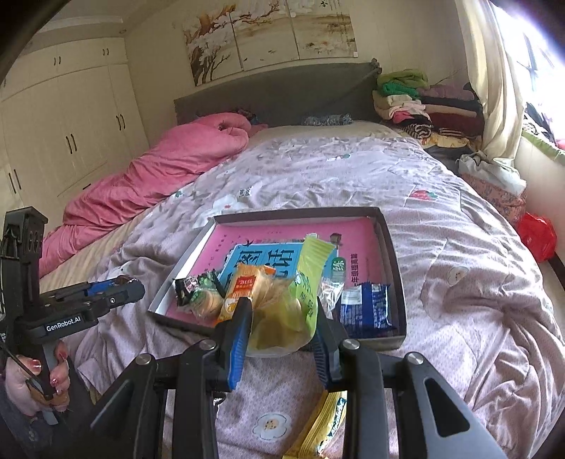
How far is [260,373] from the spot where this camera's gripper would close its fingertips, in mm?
112

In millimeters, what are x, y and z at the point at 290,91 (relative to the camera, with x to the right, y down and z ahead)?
(98, -1428, 1627)

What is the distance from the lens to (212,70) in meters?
1.711

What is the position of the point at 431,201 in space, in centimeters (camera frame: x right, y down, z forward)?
(31.1, -9.3, 35.9)

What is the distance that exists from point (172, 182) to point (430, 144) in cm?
160.0

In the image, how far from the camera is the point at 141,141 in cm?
220.5

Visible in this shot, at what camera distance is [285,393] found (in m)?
0.172

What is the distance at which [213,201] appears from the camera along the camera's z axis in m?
0.504

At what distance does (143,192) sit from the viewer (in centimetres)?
64.4

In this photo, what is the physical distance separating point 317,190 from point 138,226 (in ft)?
1.631

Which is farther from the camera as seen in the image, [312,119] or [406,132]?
[312,119]

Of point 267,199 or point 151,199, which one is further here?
point 151,199

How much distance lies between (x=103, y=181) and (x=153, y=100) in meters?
2.205

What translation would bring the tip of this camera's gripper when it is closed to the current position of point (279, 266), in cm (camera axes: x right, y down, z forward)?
(-0.2, -0.9, 17.2)

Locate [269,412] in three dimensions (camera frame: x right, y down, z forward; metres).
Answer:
(-0.010, 0.154, 0.158)

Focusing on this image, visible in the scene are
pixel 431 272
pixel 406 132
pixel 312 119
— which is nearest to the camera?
pixel 431 272

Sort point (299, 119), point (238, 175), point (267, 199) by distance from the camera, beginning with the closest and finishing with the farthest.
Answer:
point (267, 199), point (238, 175), point (299, 119)

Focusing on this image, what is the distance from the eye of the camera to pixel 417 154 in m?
0.669

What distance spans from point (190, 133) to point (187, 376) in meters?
0.883

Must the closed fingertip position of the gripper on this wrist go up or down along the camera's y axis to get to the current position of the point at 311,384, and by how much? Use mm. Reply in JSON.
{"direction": "down", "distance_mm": 94}

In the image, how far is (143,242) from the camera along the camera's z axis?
1.347 ft

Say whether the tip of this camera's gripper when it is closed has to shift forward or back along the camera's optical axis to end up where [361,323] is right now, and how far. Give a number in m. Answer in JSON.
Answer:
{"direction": "forward", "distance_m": 0.051}

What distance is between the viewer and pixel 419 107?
1.104 m

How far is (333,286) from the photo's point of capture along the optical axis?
0.670ft

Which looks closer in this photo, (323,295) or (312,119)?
(323,295)

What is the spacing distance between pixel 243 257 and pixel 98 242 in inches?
24.43

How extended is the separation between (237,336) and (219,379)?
0.024 meters
